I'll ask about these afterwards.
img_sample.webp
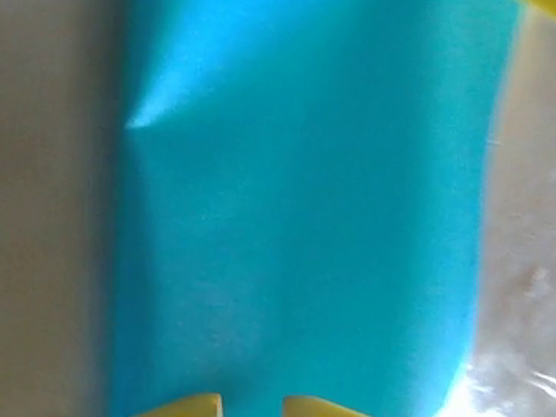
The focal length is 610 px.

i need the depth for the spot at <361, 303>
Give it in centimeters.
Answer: about 13.4 centimeters
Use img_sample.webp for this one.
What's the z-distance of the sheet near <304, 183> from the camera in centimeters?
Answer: about 10.7 centimeters
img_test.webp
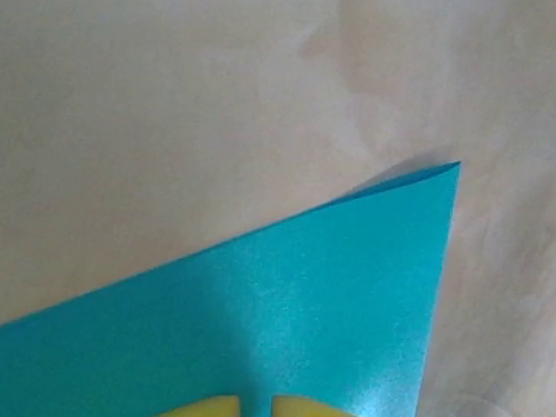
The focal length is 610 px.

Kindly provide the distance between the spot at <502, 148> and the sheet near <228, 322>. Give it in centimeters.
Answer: about 8.0 centimeters
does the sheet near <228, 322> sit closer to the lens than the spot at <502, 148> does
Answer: yes
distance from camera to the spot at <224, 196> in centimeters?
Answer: about 7.7 centimeters
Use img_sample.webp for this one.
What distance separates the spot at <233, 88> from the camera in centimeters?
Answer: about 8.9 centimeters
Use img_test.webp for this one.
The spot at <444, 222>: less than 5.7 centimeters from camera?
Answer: no
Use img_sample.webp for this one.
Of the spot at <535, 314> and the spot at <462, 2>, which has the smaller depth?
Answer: the spot at <462, 2>
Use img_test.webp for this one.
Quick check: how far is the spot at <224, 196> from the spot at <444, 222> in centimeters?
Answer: about 6.0 centimeters
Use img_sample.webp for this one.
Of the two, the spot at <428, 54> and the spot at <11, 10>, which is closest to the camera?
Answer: the spot at <11, 10>
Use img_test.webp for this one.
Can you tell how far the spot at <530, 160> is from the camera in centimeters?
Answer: about 14.8 centimeters
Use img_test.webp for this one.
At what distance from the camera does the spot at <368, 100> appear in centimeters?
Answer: about 9.4 centimeters
